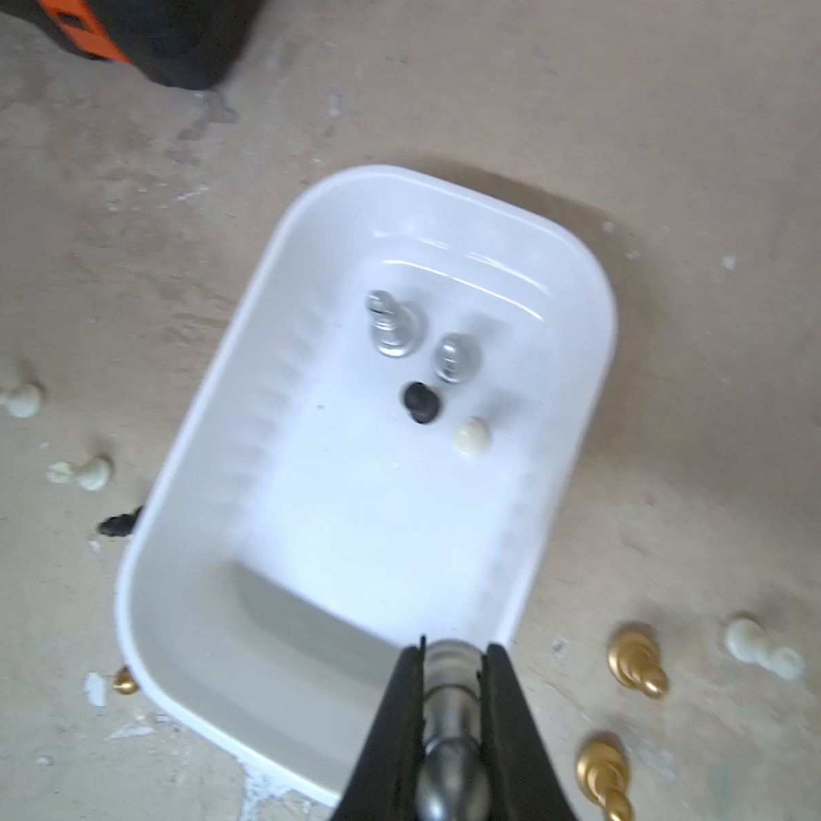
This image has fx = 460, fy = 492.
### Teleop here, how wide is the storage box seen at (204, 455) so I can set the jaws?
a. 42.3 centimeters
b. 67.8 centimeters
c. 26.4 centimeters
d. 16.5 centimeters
d

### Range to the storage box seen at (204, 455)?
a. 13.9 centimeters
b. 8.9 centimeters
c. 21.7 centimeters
c

